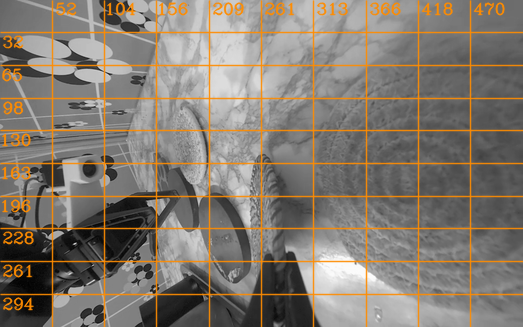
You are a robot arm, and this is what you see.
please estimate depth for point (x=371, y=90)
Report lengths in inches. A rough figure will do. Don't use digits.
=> three inches
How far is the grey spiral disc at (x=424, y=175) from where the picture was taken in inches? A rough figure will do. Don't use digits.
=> three inches
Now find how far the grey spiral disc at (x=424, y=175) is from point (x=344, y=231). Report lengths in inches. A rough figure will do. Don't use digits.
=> two inches
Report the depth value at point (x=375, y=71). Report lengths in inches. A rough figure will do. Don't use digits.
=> three inches
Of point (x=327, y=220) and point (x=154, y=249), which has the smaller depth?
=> point (x=327, y=220)
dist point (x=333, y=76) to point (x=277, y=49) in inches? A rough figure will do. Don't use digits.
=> two inches
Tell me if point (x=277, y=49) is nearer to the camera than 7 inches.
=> yes
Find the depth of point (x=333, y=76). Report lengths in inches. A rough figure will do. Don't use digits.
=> four inches
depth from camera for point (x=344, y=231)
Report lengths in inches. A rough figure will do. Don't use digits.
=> four inches
